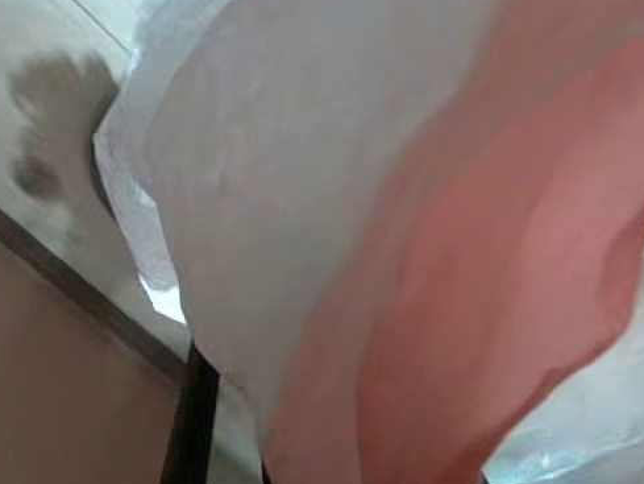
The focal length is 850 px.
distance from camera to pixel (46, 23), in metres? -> 0.808 metres
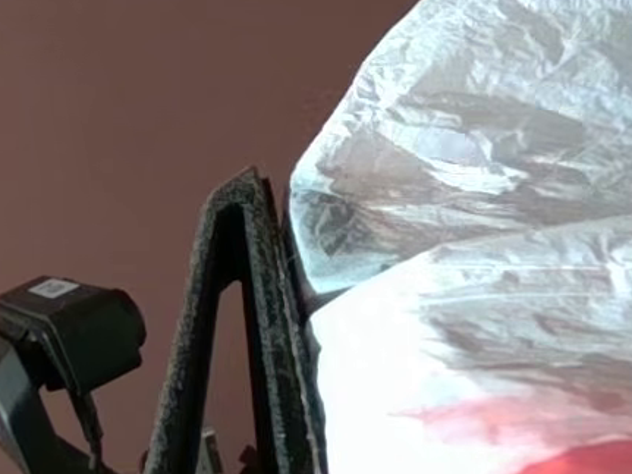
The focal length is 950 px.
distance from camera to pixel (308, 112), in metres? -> 1.044 metres
